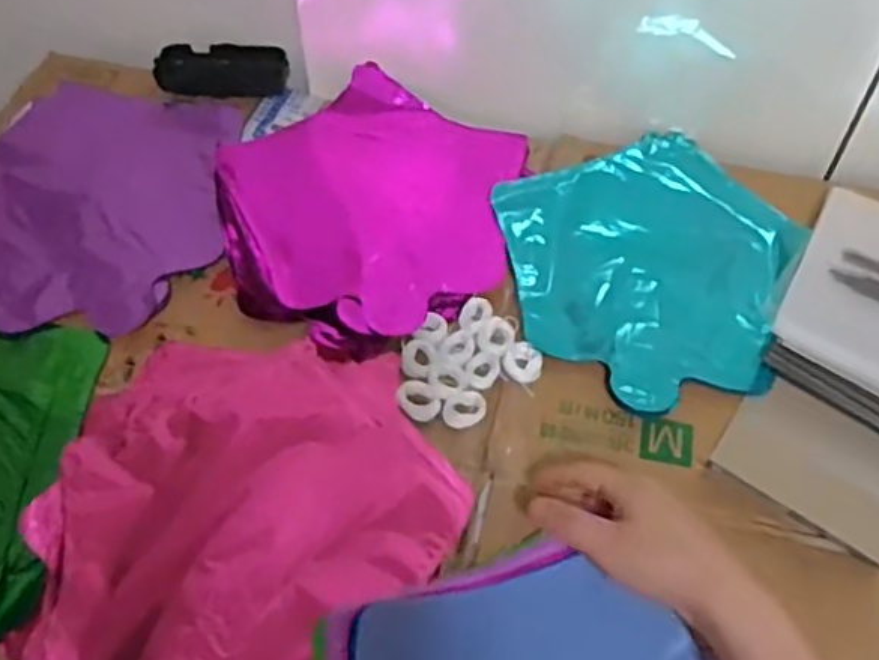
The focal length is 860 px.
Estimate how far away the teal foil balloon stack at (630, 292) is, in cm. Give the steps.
Edge pixels: (499, 230), (809, 232)
Physical size: about 22.7 cm
Apparent size = sqrt((809 - 499)^2 + (232 - 230)^2) = 310 px
Distance = focal length * physical size / apparent size = 860 * 22.7 / 310 = 63.0 cm
